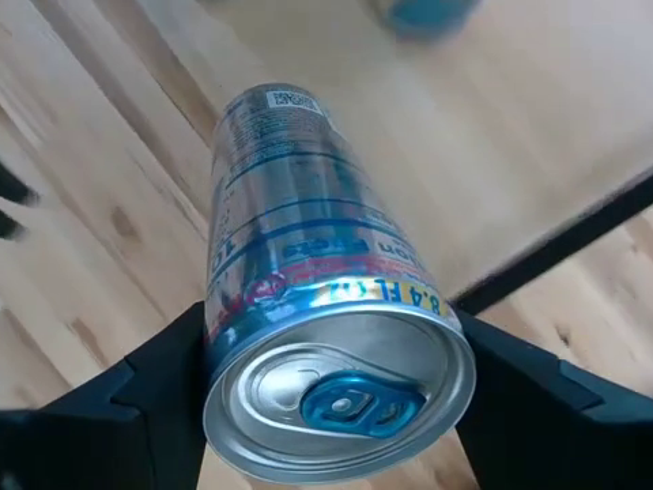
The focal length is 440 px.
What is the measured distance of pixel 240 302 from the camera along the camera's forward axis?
7.6 centimetres

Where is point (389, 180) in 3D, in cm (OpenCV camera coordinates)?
(3.1, -3.2, 22.3)

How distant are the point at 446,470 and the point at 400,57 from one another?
34.7 centimetres

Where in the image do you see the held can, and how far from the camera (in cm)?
(308,294), 7.1 cm

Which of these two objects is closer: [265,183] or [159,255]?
[265,183]

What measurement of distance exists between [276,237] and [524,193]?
0.17 m

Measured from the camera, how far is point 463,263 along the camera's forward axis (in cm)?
22.3

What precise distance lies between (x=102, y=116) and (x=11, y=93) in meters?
0.10

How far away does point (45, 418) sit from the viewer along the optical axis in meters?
0.04

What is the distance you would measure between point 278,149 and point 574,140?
160mm

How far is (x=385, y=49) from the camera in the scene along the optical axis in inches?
8.48

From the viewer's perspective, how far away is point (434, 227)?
22.3 cm

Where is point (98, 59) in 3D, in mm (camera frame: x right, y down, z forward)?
(-204, -166, 379)

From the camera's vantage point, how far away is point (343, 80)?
219mm

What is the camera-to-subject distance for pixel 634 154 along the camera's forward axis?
0.21 meters

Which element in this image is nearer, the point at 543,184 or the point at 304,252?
the point at 304,252

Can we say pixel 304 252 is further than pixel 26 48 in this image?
No

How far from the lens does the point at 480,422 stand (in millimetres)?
88
